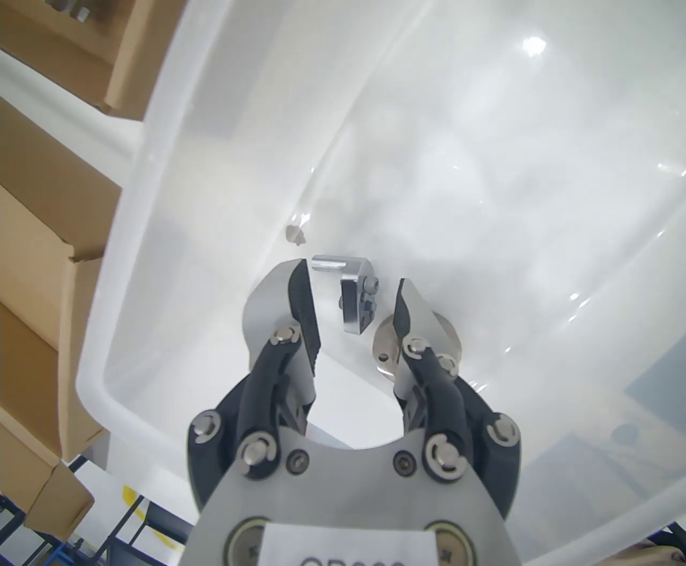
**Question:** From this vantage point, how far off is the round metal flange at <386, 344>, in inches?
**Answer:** Approx. 6.0 in.

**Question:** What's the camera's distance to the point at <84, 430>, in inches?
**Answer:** Approx. 7.6 in.

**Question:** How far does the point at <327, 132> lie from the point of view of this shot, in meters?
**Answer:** Approx. 0.132 m.

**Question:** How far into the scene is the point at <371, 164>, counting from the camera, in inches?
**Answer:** Approx. 5.3 in.

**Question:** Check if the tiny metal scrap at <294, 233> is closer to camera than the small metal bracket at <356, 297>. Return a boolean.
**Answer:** False

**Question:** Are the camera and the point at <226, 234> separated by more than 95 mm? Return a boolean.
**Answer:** True

